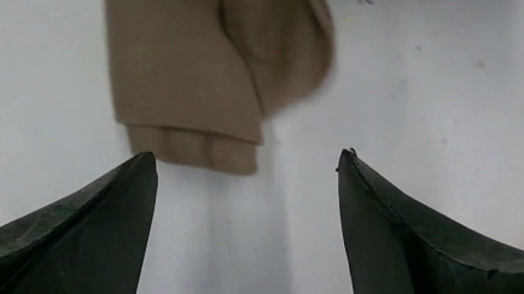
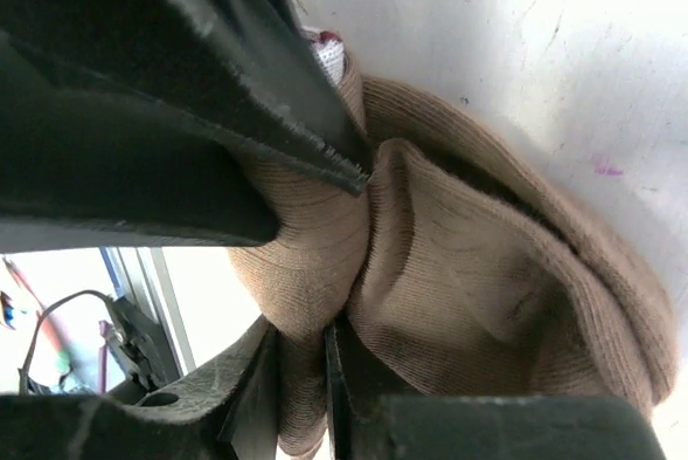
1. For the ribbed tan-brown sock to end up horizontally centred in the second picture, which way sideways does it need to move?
left
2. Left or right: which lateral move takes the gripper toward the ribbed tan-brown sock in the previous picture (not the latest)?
left
